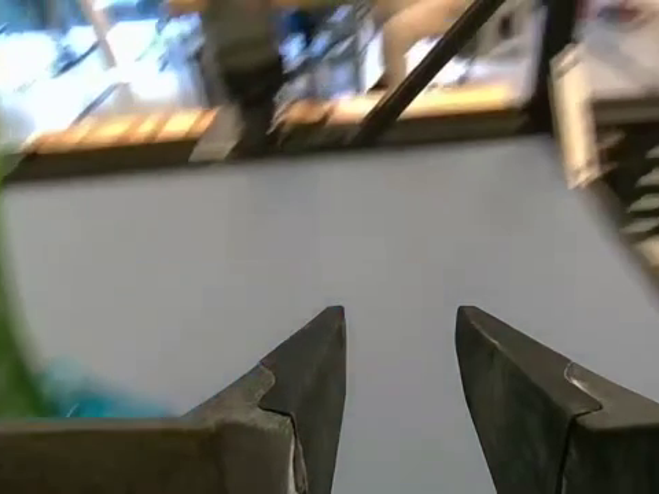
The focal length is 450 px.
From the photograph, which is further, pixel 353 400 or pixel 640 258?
pixel 640 258

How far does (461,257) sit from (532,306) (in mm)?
78

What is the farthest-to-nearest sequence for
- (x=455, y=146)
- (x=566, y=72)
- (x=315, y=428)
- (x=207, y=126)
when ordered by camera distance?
(x=207, y=126) → (x=455, y=146) → (x=566, y=72) → (x=315, y=428)

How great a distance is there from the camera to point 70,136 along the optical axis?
0.687 meters

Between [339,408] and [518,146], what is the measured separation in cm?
52.8

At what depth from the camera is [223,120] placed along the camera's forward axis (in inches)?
25.49

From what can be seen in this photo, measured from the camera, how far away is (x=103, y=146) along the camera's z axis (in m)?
0.642

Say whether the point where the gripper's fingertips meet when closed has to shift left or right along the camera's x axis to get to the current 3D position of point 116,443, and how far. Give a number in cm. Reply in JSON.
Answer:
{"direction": "left", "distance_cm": 3.5}

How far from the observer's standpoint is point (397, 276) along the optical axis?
389 millimetres

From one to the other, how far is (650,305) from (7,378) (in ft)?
1.300

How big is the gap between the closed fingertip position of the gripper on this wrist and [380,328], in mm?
244

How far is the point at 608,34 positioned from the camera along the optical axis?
298.7 cm

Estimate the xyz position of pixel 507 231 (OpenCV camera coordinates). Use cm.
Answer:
(17.1, -1.5, 41.5)

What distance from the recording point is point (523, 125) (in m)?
0.547

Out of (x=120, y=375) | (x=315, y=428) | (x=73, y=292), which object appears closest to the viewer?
(x=315, y=428)

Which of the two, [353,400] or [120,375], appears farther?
[120,375]

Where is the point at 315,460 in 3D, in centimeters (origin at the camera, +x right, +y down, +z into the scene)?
(-0.2, 3.4, 7.0)

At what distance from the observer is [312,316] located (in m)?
0.367

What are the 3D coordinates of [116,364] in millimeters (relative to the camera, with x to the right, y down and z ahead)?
(-166, 92, 357)

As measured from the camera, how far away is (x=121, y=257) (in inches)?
18.26

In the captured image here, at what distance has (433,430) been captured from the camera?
279mm

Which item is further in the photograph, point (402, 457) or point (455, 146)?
point (455, 146)

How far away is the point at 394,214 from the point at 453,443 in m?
0.244

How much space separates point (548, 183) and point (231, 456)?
503mm

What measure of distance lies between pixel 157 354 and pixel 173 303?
0.178 ft

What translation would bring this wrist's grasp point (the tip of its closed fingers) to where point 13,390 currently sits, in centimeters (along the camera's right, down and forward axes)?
(-13.2, 3.2, 5.9)

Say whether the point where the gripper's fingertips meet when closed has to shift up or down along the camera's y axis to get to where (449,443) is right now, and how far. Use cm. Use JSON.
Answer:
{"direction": "down", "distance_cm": 10.3}
